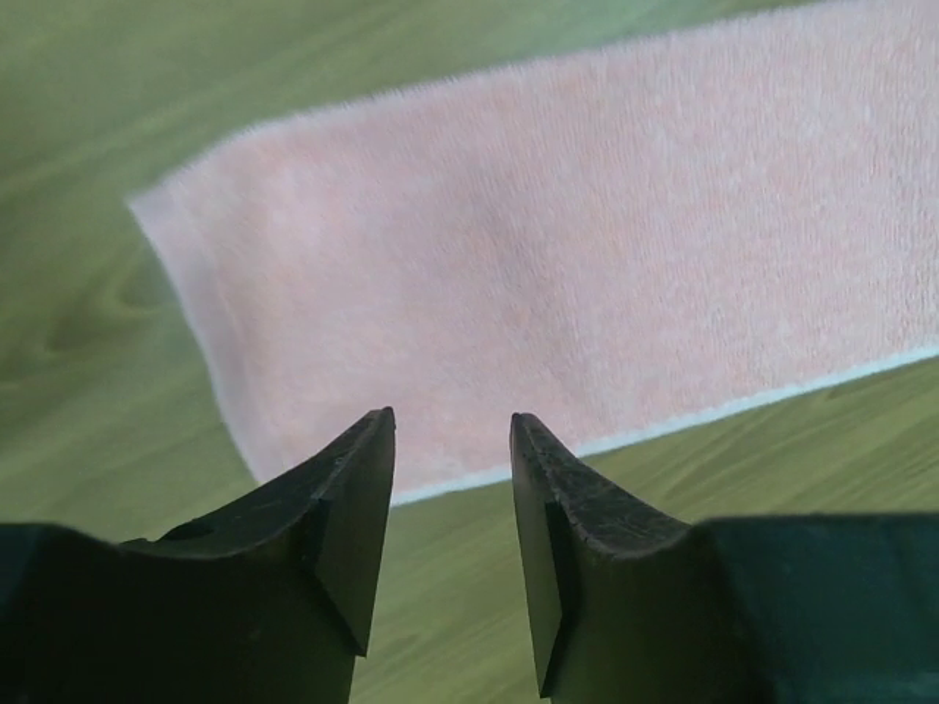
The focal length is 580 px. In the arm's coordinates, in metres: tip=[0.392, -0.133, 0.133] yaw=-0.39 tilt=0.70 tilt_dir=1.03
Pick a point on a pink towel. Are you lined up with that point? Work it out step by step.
Pink towel: at (643, 238)
Spot straight below the gripper: (430, 349)
Error right in the image ≈ 0.095 m
Error up in the image ≈ 0.048 m
Image right, in the arm's axes = (cos(yaw), sin(yaw)) = (cos(-0.39), sin(-0.39)) = (0.925, -0.380)
Image up, in the arm's axes = (-sin(yaw), cos(yaw)) = (0.380, 0.925)
Move = error right × image right + error up × image up = 0.095 × (0.925, -0.380) + 0.048 × (0.380, 0.925) = (0.106, 0.008) m
New position = tip + move = (0.392, -0.133) + (0.106, 0.008) = (0.498, -0.125) m
Length of the move = √(0.106² + 0.008²) = 0.106 m
Lined up (within 0.02 m)? 0.106 ≥ 0.02, so no
